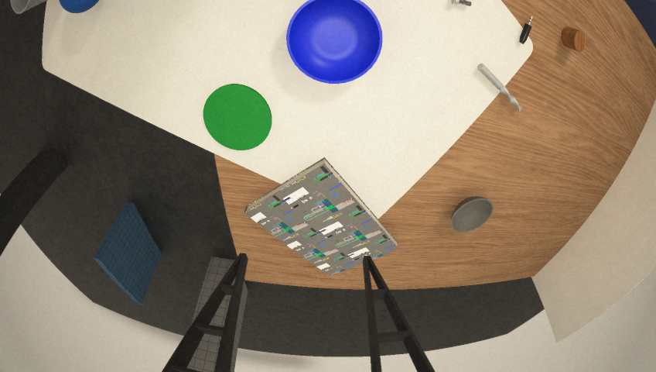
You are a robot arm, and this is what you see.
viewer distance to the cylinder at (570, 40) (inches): 7.1
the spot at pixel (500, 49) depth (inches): 8.9
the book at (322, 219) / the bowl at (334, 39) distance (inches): 10.2
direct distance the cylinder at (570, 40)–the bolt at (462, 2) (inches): 7.0
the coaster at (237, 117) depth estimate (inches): 11.5
